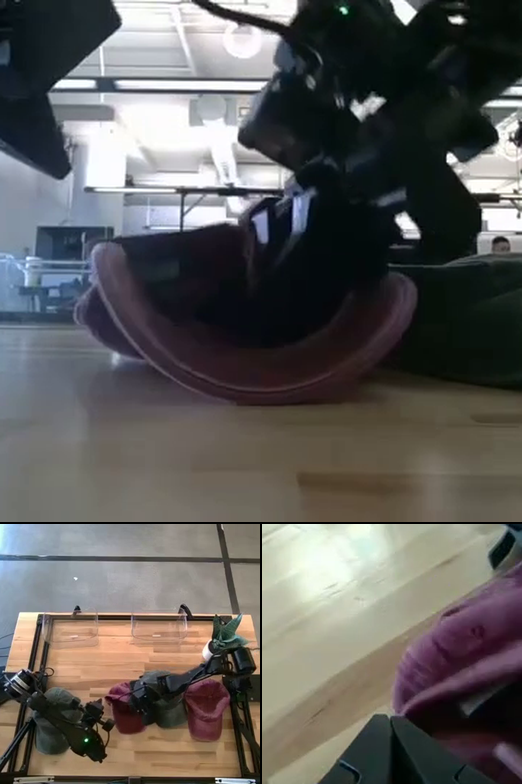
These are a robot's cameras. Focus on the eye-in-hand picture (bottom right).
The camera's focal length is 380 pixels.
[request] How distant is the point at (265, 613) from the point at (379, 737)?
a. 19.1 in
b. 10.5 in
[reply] b. 10.5 in
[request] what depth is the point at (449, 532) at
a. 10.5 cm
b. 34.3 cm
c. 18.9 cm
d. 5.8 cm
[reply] b. 34.3 cm
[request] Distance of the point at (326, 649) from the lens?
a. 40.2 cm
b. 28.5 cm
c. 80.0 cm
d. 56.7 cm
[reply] b. 28.5 cm
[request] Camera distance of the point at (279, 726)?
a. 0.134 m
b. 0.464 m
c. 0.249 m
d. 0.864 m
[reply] c. 0.249 m
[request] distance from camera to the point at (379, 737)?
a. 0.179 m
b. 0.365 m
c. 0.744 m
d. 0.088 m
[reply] d. 0.088 m
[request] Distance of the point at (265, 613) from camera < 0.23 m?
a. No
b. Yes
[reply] a. No
